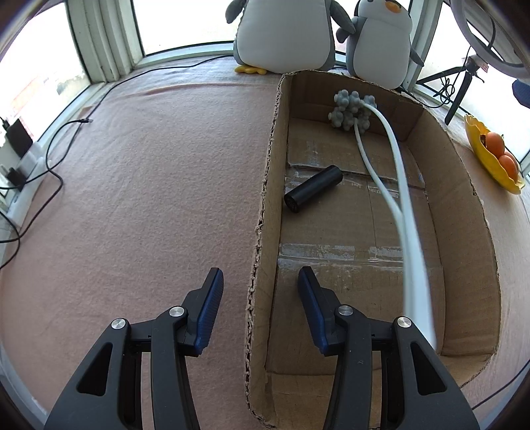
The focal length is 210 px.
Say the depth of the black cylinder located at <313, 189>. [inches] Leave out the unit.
5.7
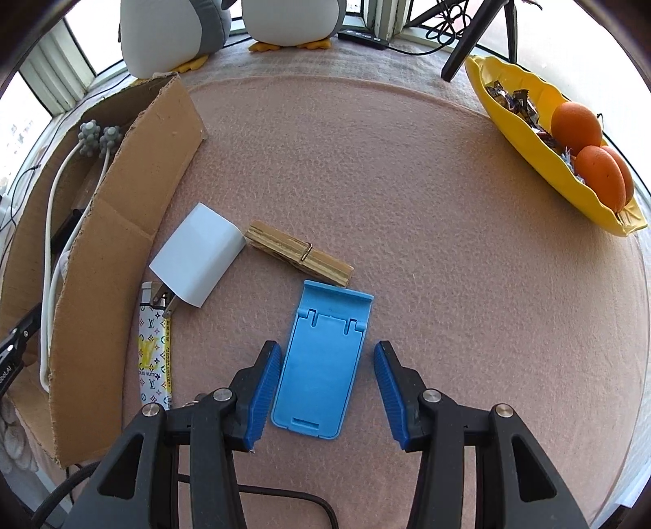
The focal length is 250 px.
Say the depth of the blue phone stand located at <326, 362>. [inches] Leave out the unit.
4.6
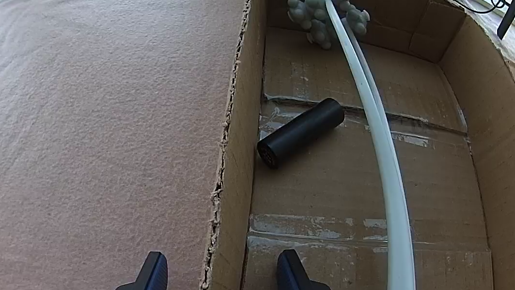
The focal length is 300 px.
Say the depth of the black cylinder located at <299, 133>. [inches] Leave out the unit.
5.7
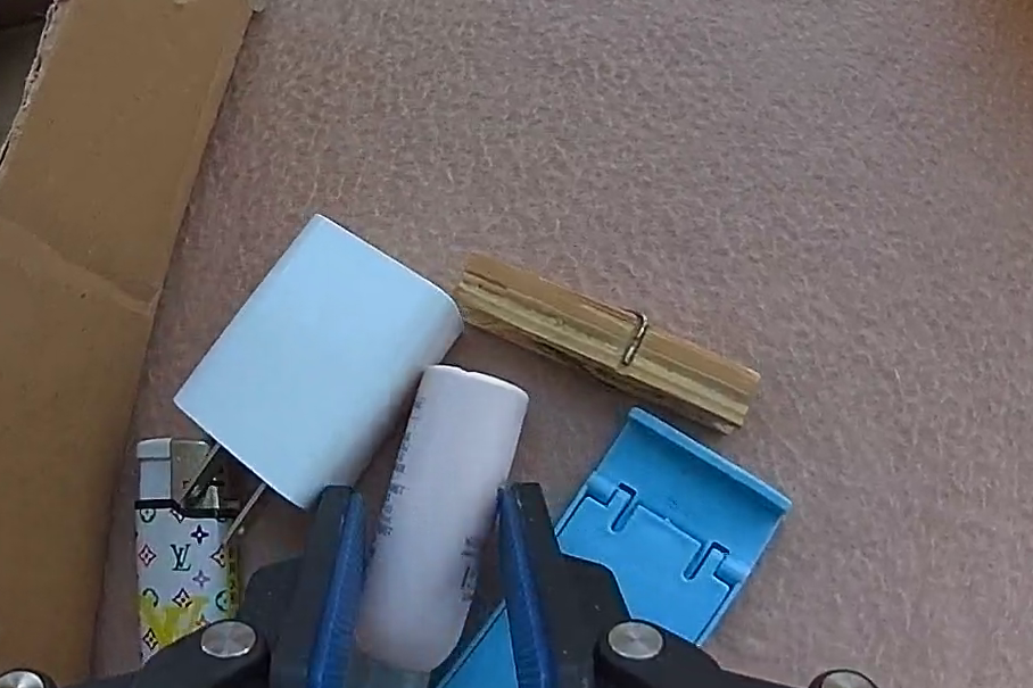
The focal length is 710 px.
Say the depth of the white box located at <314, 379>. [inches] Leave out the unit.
4.8
